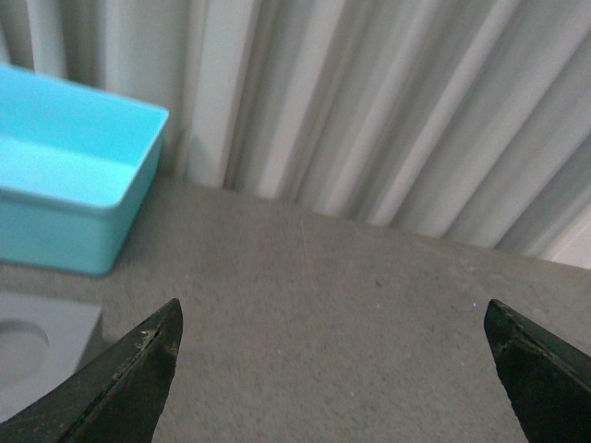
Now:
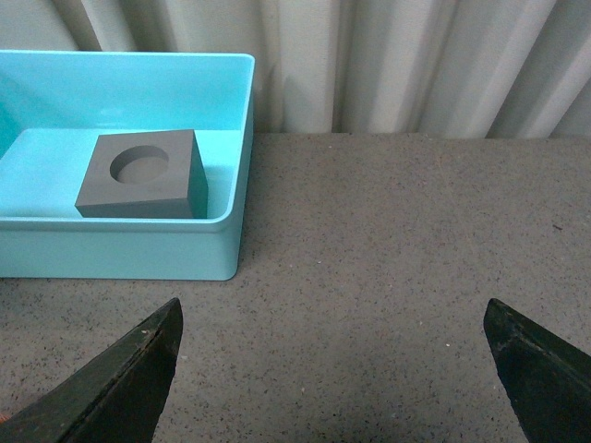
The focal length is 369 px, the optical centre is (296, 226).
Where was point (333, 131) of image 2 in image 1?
[225, 187]
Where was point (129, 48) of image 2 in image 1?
[61, 74]
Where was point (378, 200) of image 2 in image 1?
[247, 242]
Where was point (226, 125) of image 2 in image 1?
[132, 161]
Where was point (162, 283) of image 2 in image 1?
[32, 269]
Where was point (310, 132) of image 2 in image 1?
[205, 184]
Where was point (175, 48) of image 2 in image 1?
[103, 90]
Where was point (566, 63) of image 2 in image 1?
[395, 174]
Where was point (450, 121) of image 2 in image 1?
[318, 201]
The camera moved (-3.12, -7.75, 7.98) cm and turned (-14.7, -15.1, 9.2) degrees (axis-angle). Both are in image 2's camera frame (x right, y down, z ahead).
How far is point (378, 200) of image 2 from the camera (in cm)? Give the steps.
Same point in image 1: (247, 242)
Lens distortion: small
Corrected for the turn = (247, 242) rotated by (14.7, 15.1, -9.2) degrees = (340, 146)
Parallax in y = 146 - 200 = -54 px
Pixels from centre = 146 - 226 = -80 px
Depth = (focal length × move down - pixels from centre × move ahead) / parallax = (369 × (-7.75) - (-80) × 7.98) / (-54) = (-2859.75 - (-638.4)) / (-54) = -2221.35 / (-54) = 41.1 cm
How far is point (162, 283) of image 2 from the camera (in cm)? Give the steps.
Same point in image 1: (32, 269)
Lens distortion: small
Corrected for the turn = (32, 269) rotated by (14.7, 15.1, -9.2) degrees = (161, 203)
Parallax in y = 203 - 283 = -80 px
Pixels from centre = 203 - 226 = -23 px
Depth = (focal length × move down - pixels from centre × move ahead) / parallax = (369 × (-7.75) - (-23) × 7.98) / (-80) = (-2859.75 - (-183.54)) / (-80) = -2676.21 / (-80) = 33.5 cm
